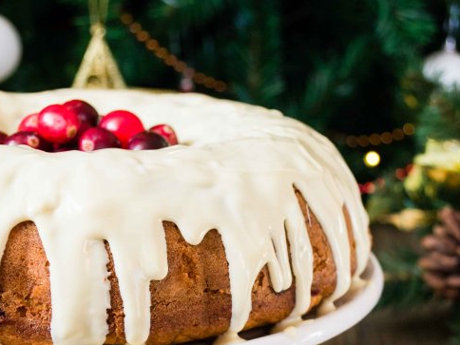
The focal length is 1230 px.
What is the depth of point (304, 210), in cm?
46.4
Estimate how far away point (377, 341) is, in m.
0.67
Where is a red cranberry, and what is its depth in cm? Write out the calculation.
Location: (28, 141)
Edge pixels: (9, 137), (50, 144)
Size in the image = sqrt((50 - 9)^2 + (144 - 137)^2) = 42 px
Actual size ≈ 1.7 cm
Depth = focal length * actual size / size in the image = 1230 * 1.7 / 42 = 49.8 cm
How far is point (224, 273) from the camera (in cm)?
44.4
